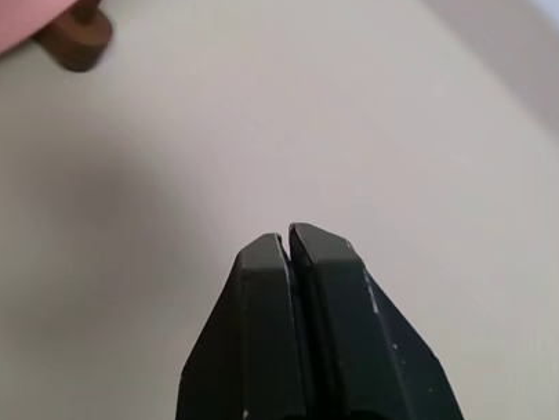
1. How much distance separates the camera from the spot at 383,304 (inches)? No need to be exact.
approx. 3in
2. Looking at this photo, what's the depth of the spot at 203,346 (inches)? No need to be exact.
approx. 3in
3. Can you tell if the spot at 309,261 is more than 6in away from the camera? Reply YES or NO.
NO
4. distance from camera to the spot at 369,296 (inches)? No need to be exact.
approx. 3in
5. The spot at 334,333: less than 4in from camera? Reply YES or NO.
YES
